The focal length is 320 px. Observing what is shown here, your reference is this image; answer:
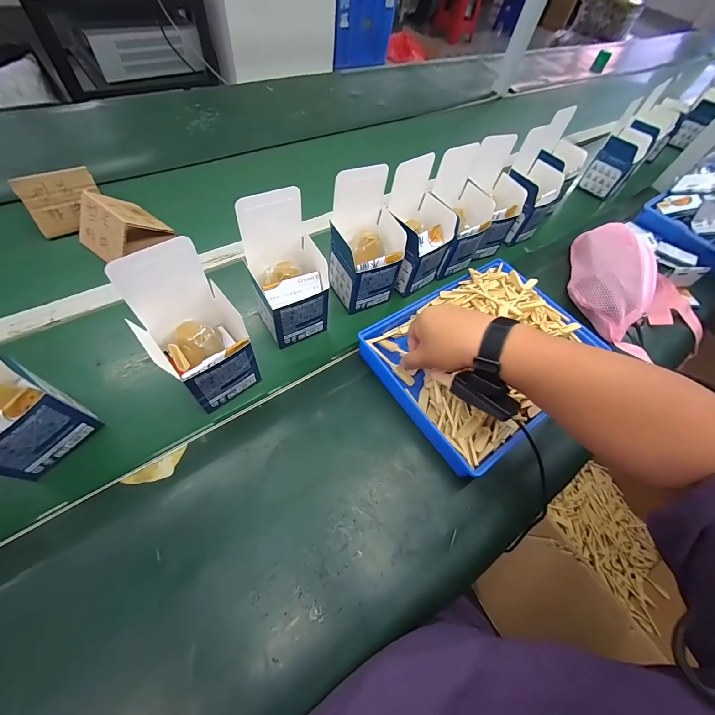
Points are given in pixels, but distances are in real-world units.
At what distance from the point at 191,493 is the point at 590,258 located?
74.0cm

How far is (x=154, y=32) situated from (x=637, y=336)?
225.4 centimetres

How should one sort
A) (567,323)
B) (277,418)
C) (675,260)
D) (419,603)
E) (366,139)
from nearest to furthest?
(419,603), (277,418), (567,323), (675,260), (366,139)

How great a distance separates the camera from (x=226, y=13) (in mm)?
1558

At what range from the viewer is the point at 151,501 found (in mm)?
344

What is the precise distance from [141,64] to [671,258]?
225.7 cm

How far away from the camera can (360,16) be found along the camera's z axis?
5.942ft

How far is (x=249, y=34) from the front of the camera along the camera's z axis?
5.445ft

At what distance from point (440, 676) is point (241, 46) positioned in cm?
246.2

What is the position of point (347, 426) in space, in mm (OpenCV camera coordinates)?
(-13, 90, 413)

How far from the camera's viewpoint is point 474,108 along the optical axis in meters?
1.07

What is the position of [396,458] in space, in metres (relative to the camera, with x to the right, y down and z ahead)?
(0.050, 0.127, 0.400)

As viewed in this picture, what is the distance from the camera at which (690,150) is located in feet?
2.44

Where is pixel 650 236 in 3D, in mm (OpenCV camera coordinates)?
(642, -265, 693)

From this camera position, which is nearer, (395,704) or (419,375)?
(395,704)

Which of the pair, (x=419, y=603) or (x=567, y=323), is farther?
(x=567, y=323)

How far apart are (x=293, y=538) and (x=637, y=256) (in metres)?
0.71

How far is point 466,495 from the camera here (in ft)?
1.25

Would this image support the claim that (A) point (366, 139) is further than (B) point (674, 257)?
Yes

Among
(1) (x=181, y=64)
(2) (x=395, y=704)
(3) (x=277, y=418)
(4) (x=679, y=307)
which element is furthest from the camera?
(1) (x=181, y=64)

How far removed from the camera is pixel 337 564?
0.33 meters

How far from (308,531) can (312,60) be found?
249.2 centimetres

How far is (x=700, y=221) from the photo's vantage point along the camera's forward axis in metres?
0.68
